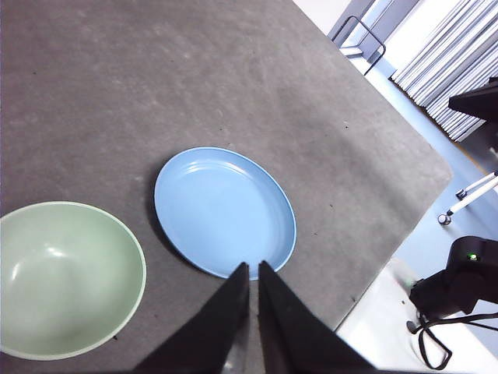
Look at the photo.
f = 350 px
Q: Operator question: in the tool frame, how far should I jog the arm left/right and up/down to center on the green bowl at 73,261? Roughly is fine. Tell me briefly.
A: Move 18 cm left and 12 cm down.
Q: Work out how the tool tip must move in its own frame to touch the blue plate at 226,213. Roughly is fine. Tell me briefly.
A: You'd move 4 cm left, 13 cm down and 33 cm forward.
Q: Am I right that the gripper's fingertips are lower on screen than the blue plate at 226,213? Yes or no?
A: Yes.
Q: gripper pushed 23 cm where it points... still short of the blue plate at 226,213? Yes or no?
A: Yes
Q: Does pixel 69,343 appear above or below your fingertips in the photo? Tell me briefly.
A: In the photo, pixel 69,343 is below the fingertips.
